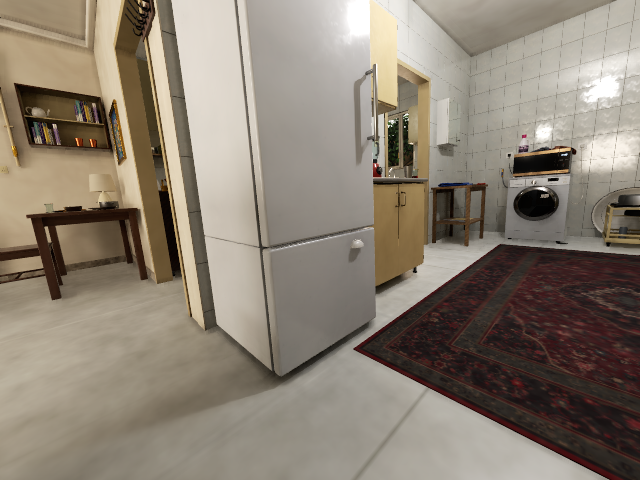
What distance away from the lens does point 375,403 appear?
0.93m

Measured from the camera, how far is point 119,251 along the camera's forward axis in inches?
139.36

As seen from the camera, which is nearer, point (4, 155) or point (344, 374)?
point (344, 374)

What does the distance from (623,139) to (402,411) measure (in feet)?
14.54

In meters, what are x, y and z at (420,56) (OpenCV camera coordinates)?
(1.184, -2.162, 2.971)

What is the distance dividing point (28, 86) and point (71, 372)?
3377 mm

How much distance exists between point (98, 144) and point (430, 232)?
4.61 metres

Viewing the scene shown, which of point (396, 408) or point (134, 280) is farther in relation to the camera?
point (134, 280)

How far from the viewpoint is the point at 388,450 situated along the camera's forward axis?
0.76 meters

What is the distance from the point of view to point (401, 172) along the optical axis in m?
5.21

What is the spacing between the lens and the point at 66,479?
73.0cm

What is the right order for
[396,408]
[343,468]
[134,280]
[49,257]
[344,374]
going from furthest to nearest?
[134,280], [49,257], [344,374], [396,408], [343,468]

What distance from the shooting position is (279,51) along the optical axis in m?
0.90

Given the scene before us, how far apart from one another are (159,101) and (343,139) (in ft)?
3.74

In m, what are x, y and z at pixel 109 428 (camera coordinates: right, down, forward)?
(-0.744, 0.666, 0.891)

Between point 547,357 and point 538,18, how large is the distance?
168.79 inches

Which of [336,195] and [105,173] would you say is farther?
[105,173]

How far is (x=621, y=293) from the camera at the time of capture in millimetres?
1682

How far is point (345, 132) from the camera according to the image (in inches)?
45.81

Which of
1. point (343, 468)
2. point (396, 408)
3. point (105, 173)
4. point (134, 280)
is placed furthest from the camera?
point (105, 173)

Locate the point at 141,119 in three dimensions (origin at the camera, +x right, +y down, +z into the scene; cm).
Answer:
(-161.3, -108.9, 227.9)

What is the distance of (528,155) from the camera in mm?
3265

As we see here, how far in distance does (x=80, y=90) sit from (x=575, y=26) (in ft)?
20.60
